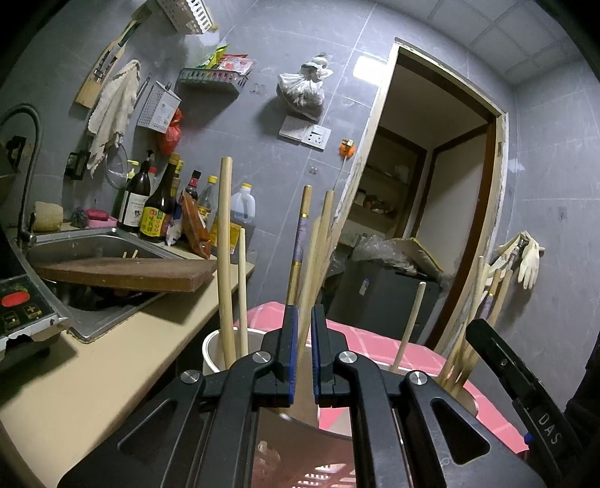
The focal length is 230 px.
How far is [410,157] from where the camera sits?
2.006m

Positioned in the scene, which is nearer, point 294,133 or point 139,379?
point 139,379

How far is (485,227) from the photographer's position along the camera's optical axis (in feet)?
2.786

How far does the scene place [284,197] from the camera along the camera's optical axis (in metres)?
0.781

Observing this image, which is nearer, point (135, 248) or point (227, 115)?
point (135, 248)

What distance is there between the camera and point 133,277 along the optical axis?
25.4 centimetres

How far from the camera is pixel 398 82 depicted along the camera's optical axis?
1269 mm

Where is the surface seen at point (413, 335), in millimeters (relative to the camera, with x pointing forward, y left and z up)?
(1276, -713, -519)

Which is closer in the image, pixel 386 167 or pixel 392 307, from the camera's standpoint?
pixel 392 307

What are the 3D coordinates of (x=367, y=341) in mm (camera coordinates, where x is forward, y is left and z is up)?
(441, -138, -184)

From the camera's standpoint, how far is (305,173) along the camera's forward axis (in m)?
0.771

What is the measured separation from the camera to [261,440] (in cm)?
8.4

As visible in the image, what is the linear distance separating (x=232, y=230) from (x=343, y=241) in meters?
1.528

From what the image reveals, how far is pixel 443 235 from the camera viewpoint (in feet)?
4.733

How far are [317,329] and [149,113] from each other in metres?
0.824

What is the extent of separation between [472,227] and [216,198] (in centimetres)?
119.3

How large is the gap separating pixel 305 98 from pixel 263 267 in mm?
615

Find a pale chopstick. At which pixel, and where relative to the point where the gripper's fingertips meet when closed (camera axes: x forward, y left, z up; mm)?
(309,269), offset (17, -6, 24)

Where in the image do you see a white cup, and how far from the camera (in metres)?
[212, 347], 0.113 metres
